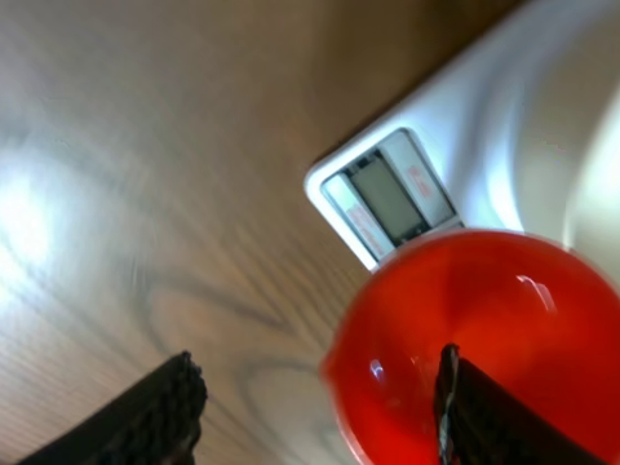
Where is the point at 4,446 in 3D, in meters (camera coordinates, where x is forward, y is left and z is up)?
(0.265, 0.191, -0.134)

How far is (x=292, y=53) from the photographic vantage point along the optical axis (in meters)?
0.203

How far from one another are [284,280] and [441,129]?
126mm

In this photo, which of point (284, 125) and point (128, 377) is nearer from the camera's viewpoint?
point (284, 125)

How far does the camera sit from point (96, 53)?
18.4 centimetres

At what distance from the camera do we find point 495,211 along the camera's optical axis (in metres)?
0.247

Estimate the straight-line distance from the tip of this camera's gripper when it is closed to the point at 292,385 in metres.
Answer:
0.222

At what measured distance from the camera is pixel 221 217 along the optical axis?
9.14 inches

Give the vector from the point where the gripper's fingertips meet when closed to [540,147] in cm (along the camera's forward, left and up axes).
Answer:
(8.5, -10.0, 7.1)

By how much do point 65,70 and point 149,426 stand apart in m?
0.173

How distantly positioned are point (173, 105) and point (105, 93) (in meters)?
0.030

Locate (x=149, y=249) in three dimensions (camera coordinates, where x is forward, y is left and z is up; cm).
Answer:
(23.1, 8.7, -1.0)

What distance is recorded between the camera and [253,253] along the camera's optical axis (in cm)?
24.7

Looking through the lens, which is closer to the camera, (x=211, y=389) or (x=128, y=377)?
(x=128, y=377)

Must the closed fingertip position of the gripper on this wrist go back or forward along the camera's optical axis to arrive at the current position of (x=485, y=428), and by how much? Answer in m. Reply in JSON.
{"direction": "back", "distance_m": 0.025}

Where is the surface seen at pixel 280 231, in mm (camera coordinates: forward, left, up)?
(245, 17, 0)

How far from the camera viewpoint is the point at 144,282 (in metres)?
0.239

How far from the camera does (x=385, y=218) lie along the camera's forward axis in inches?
9.41

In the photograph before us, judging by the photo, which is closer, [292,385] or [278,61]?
[278,61]

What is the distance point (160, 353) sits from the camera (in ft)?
0.861

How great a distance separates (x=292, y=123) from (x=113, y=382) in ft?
0.637

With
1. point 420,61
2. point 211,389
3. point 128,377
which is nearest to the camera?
point 420,61

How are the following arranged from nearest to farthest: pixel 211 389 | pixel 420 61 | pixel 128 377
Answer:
pixel 420 61
pixel 128 377
pixel 211 389

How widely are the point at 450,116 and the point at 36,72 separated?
0.633ft

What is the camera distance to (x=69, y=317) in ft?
0.777

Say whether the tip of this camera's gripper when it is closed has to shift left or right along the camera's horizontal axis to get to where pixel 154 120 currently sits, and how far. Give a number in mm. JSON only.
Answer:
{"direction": "left", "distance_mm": 76}
